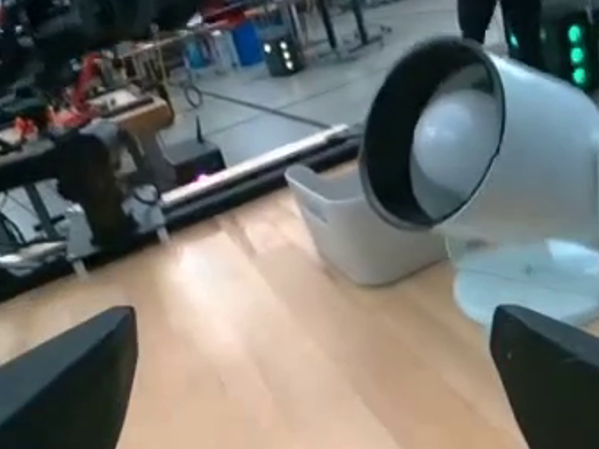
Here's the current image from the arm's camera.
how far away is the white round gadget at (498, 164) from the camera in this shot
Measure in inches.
It's about 11.4in away.
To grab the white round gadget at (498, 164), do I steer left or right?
The answer is right.
